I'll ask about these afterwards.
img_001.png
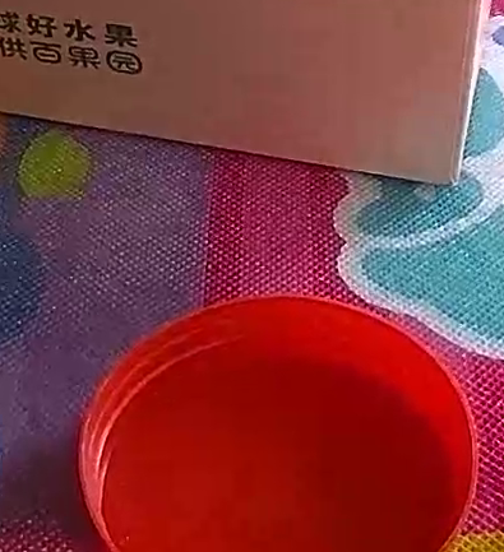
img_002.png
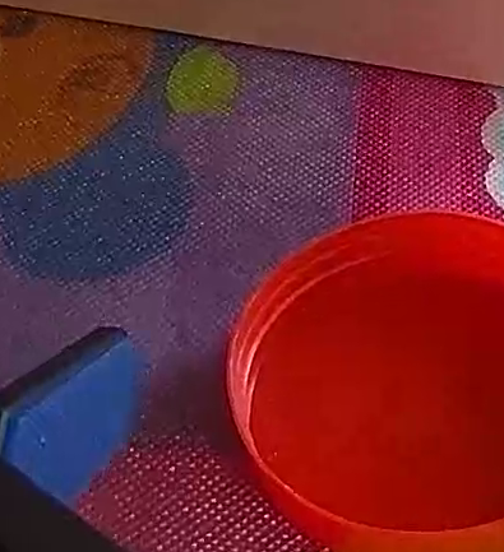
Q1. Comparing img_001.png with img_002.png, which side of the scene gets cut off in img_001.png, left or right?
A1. left

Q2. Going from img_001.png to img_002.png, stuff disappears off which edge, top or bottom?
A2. top

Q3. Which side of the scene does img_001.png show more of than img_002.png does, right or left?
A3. right

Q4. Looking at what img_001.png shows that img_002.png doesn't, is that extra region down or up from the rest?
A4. up

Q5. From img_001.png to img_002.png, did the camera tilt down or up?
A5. down

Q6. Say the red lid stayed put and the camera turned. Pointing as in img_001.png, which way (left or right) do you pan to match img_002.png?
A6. left

